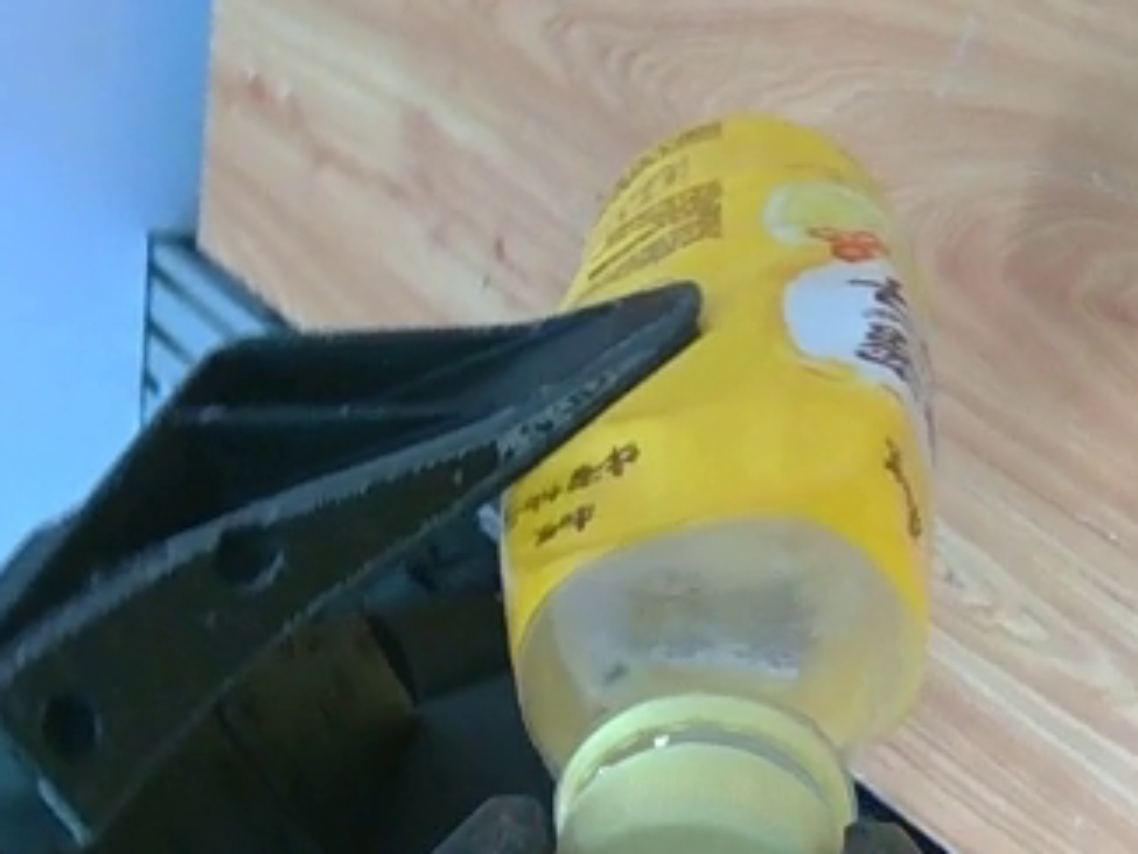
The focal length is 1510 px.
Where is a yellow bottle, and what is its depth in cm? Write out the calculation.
Location: (723, 519)
Edges: (505, 589), (926, 589)
Size in the image = 926 - 505 = 421 px
True size ≈ 5.3 cm
Depth = focal length × true size / size in the image = 1510 × 5.3 / 421 = 19.0 cm
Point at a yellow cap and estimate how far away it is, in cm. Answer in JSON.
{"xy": [702, 796], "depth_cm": 13.8}
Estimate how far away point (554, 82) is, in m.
0.506
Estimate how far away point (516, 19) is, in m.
0.511
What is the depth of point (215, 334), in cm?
70.7
